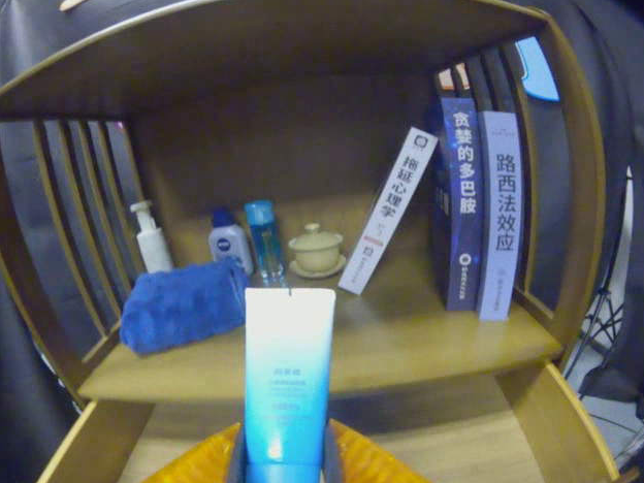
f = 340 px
How much is the distance from the blue towel at (183, 307) to the lidded cup at (317, 249) (millimetres)? Leave out the unit. Answer: 213
Depth estimate for the blue towel at (183, 307), please. Give it in millimetres. Leave out the unit. Answer: 357
What distance is the lidded cup at (317, 249) from the camera at (millimetres)? Leave out the unit. Answer: 489
Compute the depth of the blue-and-white tube at (288, 390) in camera coordinates. Give it in millimetres. Leave out the unit. Answer: 118
Guess how far the point at (143, 441) is from the lens. Give it in millimetres. Leave out the unit. Answer: 318
